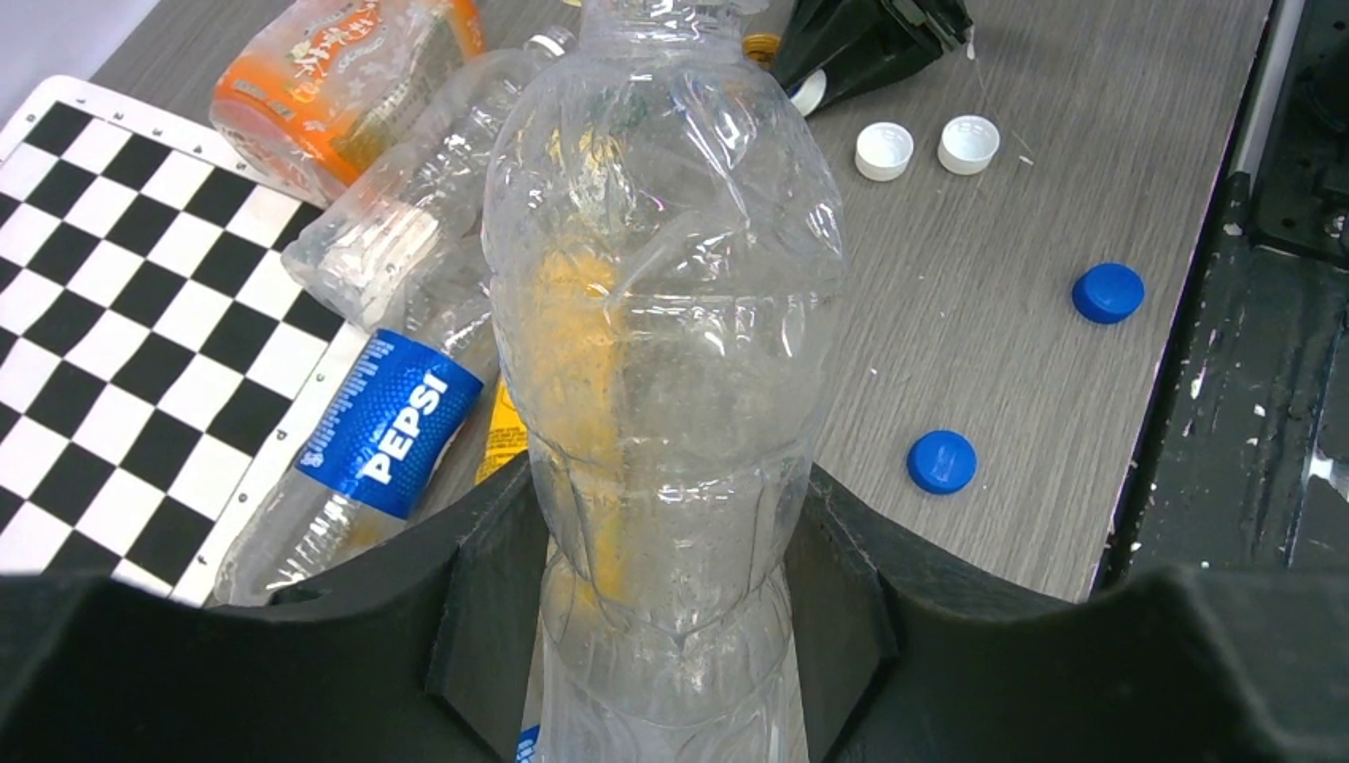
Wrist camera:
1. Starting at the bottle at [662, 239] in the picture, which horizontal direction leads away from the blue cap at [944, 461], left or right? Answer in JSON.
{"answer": "left"}
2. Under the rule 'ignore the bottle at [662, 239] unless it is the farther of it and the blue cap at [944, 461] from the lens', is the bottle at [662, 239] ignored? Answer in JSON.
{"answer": "yes"}
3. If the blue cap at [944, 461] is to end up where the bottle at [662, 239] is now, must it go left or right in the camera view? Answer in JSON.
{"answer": "left"}
